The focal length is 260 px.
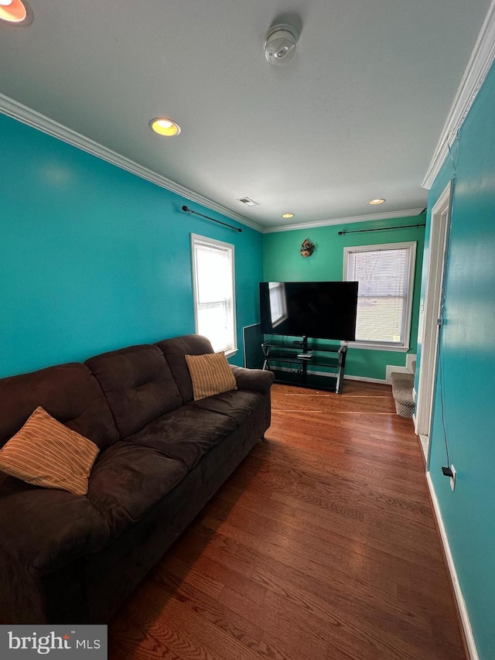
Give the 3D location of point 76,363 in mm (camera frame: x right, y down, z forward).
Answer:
(-1156, 224, 1726)

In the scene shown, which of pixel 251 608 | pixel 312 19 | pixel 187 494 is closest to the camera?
pixel 312 19

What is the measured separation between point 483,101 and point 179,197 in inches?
92.9

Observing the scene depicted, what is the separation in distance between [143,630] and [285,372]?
343 centimetres

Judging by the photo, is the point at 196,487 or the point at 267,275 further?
the point at 267,275

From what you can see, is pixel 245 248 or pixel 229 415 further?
pixel 245 248

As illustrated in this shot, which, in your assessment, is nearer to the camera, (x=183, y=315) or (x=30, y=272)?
(x=30, y=272)

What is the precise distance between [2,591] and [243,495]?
1.29 meters

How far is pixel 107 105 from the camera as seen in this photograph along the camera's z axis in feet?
4.81

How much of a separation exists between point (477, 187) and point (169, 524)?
2260mm

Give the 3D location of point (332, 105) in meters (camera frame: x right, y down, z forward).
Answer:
(0.50, -1.30, 1.48)

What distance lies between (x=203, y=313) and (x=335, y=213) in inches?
92.0

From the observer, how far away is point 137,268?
227cm

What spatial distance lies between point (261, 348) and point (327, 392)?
4.22ft

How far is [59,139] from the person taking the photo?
1.70 metres

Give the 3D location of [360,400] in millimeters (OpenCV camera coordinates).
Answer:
(1486, 930, 3379)

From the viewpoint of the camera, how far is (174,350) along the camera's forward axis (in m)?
2.38

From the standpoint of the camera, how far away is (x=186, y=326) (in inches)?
113

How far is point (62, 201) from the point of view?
173 cm

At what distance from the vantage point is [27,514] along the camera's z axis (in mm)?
969

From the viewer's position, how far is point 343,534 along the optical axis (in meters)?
1.55

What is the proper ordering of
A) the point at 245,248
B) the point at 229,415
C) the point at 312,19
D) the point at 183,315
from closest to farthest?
1. the point at 312,19
2. the point at 229,415
3. the point at 183,315
4. the point at 245,248

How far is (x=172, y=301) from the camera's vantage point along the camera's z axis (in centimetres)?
267
